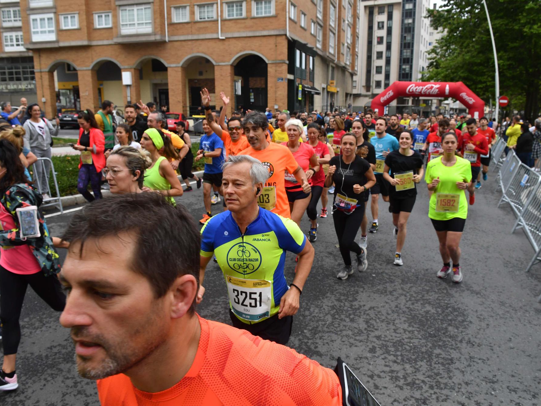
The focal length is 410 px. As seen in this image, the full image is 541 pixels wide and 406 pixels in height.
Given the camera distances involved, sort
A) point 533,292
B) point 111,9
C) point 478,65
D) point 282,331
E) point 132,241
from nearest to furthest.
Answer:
1. point 132,241
2. point 282,331
3. point 533,292
4. point 478,65
5. point 111,9

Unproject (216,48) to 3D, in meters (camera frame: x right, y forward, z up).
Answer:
(-4.63, 35.14, 13.32)

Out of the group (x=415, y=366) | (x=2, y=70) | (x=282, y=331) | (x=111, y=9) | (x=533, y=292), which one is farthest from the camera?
(x=2, y=70)

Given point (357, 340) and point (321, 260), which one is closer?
point (357, 340)

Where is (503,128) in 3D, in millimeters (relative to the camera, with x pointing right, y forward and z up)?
(19127, 32942, 6140)

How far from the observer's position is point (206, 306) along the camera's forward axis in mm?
4708

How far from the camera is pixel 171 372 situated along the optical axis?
3.89 ft

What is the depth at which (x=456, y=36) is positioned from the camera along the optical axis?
3057 cm

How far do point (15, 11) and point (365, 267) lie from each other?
6000 centimetres

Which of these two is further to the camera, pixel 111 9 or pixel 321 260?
pixel 111 9

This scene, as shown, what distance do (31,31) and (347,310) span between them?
153ft

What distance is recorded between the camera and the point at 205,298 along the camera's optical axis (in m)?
4.93

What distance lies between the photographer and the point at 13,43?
166ft

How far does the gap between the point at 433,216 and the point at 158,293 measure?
5.15 metres

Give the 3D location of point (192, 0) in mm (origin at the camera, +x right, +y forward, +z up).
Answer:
(-6731, 35178, 17478)

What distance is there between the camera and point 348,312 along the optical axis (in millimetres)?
4697

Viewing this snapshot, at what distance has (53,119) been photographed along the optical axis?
131 feet

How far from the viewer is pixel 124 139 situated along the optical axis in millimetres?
7128

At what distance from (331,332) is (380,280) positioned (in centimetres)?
168

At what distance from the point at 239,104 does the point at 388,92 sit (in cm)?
2020

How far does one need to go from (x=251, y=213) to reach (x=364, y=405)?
1738 mm

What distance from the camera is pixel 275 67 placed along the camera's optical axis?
33.8 metres
